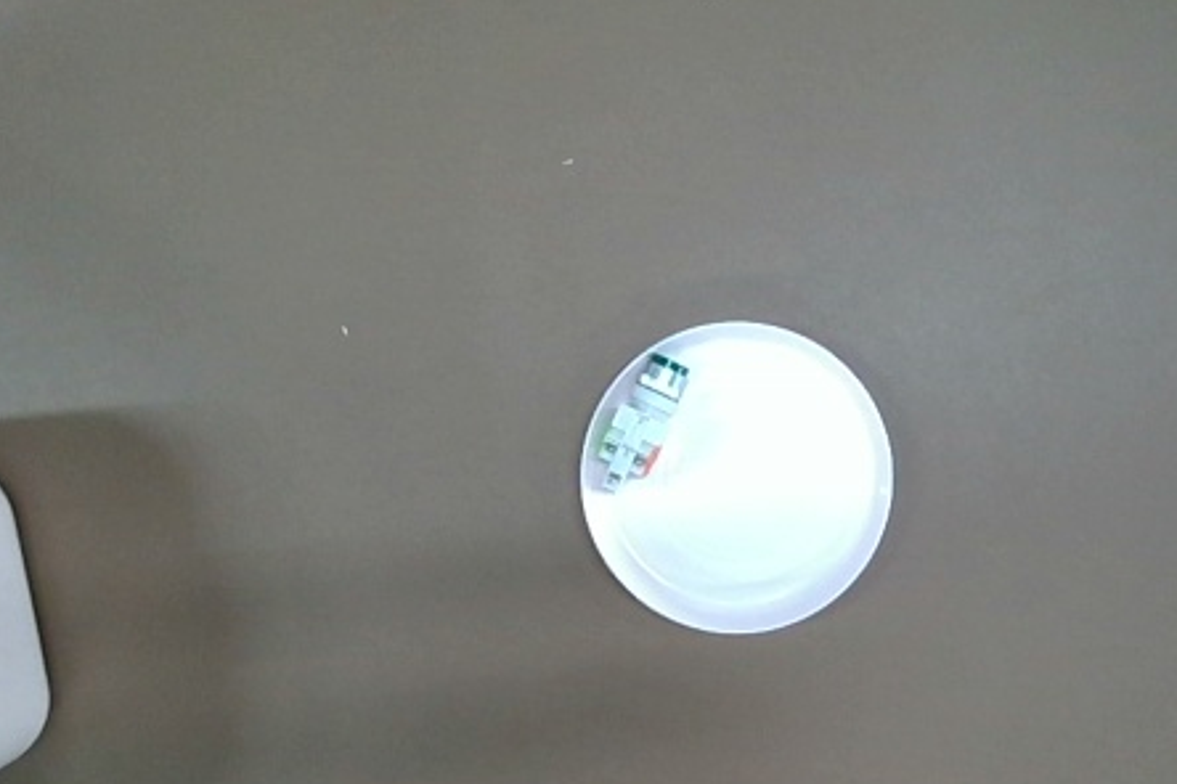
Q: how wide the plate at (759,512) is? Give it in centimeters.
A: Around 18.4 centimeters, I'd say.
